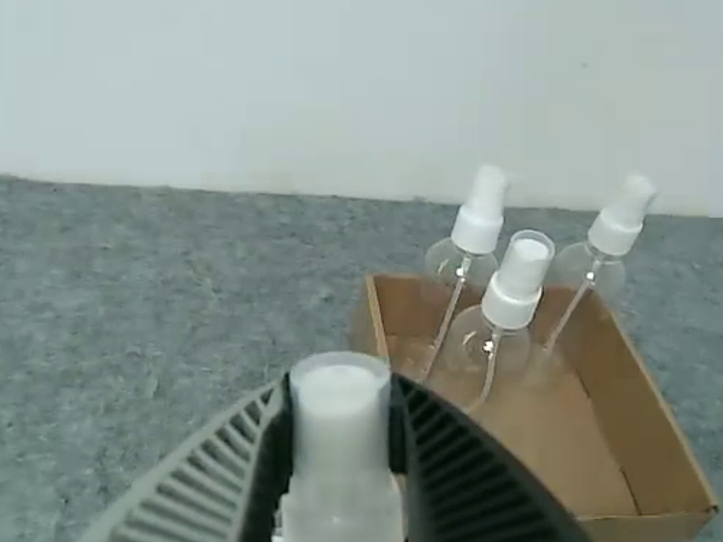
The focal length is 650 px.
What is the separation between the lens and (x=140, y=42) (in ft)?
1.323

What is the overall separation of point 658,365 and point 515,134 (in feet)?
0.646

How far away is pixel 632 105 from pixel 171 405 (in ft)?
1.273

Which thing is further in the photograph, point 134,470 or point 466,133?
point 466,133

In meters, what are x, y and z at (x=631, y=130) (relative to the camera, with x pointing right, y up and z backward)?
(0.207, 0.108, -0.498)

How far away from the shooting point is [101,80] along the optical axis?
41.1 cm

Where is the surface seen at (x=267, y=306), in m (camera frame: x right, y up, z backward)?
(-0.053, -0.020, -0.370)

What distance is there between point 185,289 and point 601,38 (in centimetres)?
32.2

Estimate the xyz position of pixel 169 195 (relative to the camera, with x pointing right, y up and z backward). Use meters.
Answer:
(-0.126, 0.049, -0.434)

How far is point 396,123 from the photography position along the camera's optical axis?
0.464 metres

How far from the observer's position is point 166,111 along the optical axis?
429 millimetres

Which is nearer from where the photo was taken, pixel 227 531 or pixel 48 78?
pixel 227 531

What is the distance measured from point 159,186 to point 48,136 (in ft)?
0.237

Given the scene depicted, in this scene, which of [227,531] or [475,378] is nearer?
[227,531]

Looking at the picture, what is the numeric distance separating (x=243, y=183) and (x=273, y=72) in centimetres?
8.1

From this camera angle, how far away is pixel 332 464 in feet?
0.412

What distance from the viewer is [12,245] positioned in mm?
375

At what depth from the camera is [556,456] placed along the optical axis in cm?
35.5

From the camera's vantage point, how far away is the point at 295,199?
45.0cm

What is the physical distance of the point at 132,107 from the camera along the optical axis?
0.423 meters

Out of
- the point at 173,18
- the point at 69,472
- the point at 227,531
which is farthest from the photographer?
the point at 173,18

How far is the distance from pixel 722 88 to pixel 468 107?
0.640 feet

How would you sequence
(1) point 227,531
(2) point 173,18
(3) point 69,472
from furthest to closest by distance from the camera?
(2) point 173,18 > (3) point 69,472 > (1) point 227,531
